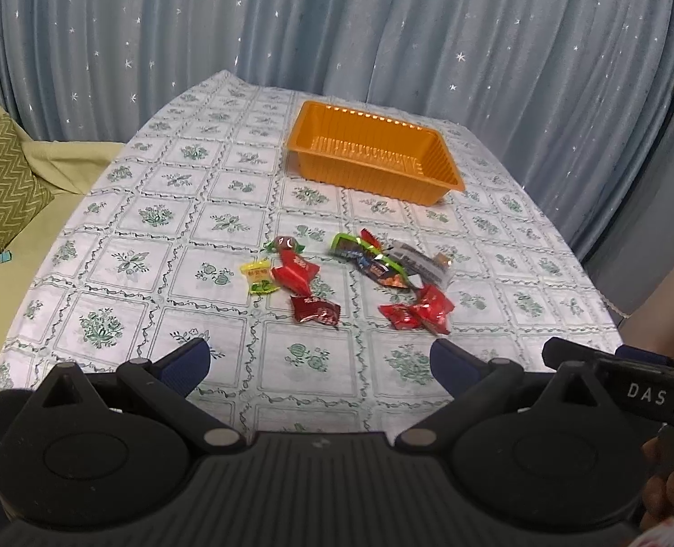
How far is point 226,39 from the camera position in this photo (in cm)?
73.7

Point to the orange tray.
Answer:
(442, 173)

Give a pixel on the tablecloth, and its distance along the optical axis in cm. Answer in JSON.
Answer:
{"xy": [117, 227], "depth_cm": 35.1}

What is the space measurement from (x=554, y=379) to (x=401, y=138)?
61.3 cm

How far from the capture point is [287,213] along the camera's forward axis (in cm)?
44.1

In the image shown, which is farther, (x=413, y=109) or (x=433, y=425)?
(x=413, y=109)

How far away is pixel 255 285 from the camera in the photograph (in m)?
0.334

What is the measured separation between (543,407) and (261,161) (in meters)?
0.534

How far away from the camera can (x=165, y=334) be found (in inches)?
10.97

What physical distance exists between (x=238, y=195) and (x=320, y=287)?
0.191 m

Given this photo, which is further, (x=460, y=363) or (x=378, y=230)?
(x=378, y=230)

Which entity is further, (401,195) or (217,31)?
(217,31)

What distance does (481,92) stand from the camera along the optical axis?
0.900 meters

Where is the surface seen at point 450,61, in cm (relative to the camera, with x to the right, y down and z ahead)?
(34.6, -62.4, 81.5)

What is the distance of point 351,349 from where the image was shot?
0.316m

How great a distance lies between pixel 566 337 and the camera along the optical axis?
38.1 cm

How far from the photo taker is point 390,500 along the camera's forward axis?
0.046 m

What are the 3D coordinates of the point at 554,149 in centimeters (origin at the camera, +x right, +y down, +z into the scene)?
(87.3, -47.9, 106.7)

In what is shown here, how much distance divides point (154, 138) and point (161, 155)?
7.1cm
